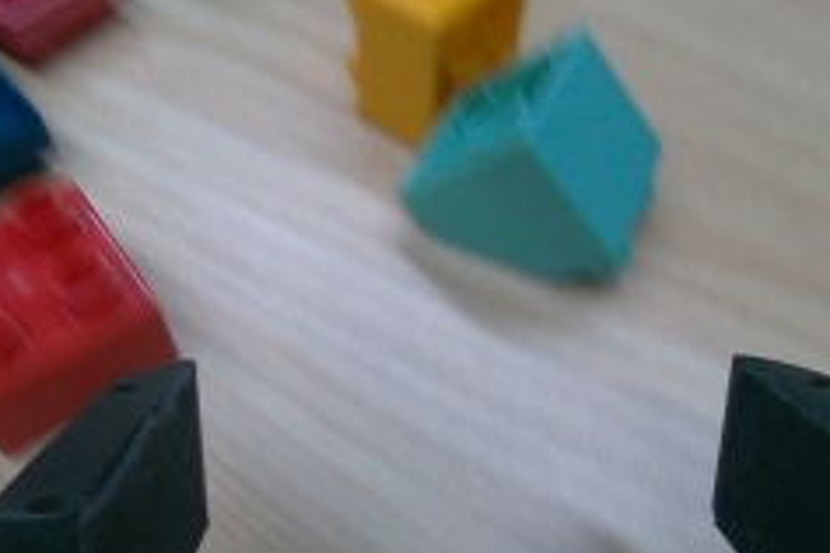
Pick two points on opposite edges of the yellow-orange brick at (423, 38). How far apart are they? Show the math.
Actual span ≈ 3.3 cm
Endpoints: (358, 38), (520, 38)
Span in pixels = 520 - 358 = 162 px
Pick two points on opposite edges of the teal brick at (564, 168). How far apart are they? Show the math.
Actual span ≈ 4.0 cm
Endpoints: (450, 243), (641, 119)
Span in pixels = sqrt((641 - 450)^2 + (243 - 119)^2) = 228 px
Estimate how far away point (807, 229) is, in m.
0.143
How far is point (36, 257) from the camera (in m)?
0.120
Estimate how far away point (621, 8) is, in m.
0.175
